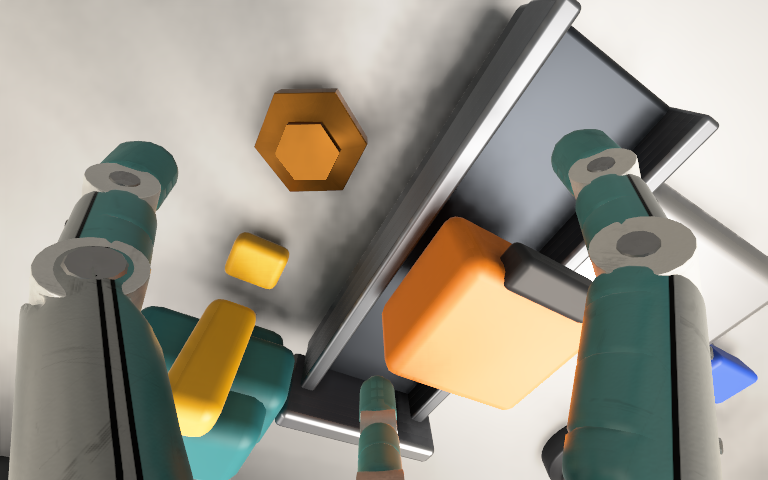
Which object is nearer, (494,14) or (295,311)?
(494,14)

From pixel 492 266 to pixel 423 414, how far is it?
190 mm

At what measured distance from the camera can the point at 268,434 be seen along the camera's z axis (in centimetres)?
38.3

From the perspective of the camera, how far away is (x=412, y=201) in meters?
0.195

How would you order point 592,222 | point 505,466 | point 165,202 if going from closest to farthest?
point 592,222 → point 165,202 → point 505,466

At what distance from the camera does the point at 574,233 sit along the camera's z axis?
206 mm

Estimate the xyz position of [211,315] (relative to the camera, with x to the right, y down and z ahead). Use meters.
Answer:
(-0.099, 0.043, 0.192)

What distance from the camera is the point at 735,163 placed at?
0.790ft

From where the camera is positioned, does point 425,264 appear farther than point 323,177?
No

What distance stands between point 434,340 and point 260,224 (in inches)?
6.18

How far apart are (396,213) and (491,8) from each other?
126 millimetres

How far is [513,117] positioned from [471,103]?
25 millimetres

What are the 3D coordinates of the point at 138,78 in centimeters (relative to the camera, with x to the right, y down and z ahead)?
(-14.3, -9.4, 19.5)

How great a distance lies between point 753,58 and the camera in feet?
0.675

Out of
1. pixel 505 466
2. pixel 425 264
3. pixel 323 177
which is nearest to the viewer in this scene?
pixel 425 264

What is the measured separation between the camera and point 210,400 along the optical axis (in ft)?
0.511

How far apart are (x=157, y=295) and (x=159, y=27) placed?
7.72 inches

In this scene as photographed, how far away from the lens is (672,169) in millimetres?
176

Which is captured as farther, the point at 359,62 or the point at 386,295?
the point at 386,295

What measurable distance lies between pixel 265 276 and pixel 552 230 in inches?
7.79

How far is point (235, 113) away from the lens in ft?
0.679

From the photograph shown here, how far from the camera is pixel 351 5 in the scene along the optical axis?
0.597ft

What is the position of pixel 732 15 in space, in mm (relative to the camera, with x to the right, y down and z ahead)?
(201, -130, 194)
